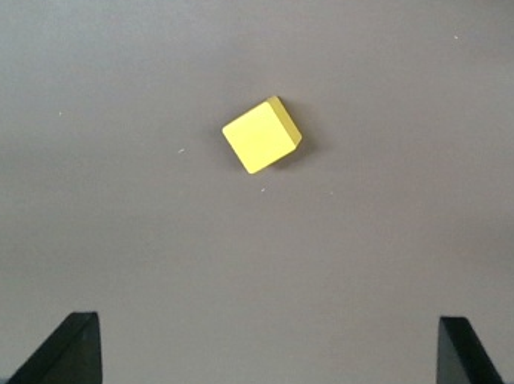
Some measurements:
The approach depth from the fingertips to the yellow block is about 34.1 cm.
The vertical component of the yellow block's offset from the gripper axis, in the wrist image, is 1.0 cm up.
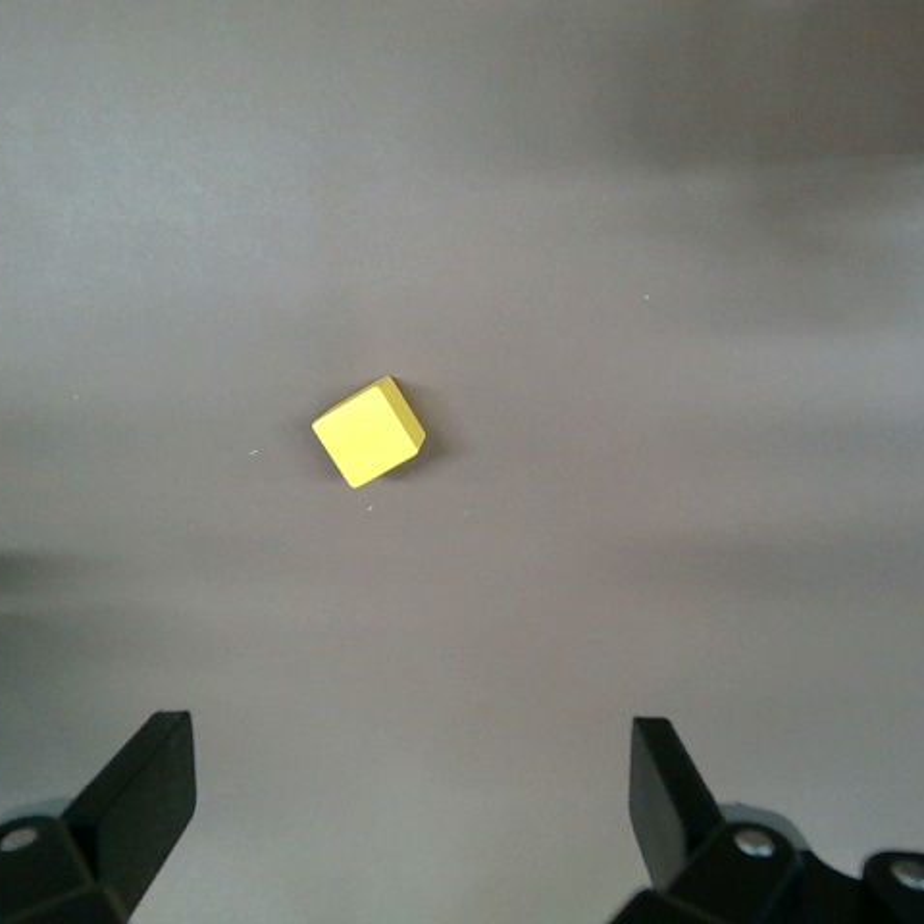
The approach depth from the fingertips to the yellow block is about 29.8 cm.
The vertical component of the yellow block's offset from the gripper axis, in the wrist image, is 4.6 cm up.
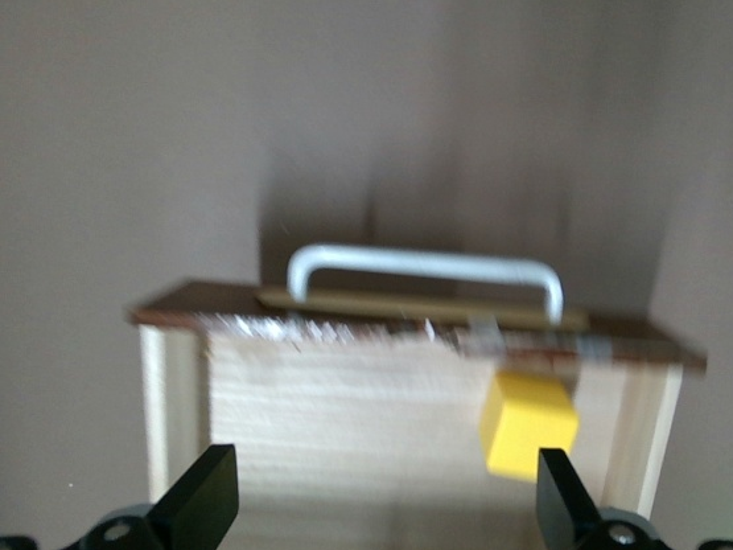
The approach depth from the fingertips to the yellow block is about 16.5 cm.
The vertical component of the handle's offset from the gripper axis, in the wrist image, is 5.2 cm up.
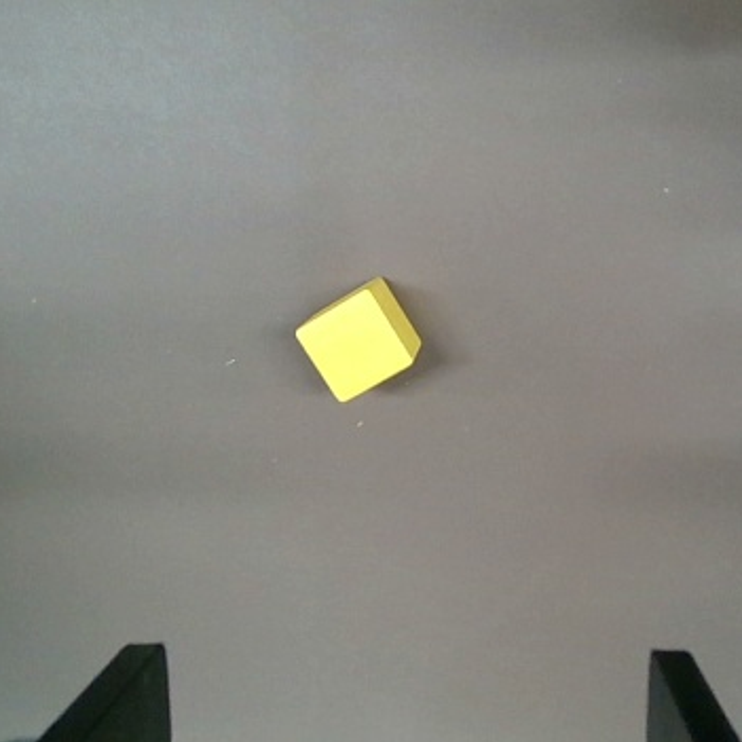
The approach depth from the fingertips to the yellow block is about 29.4 cm.
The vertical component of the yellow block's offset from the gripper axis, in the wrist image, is 4.5 cm up.
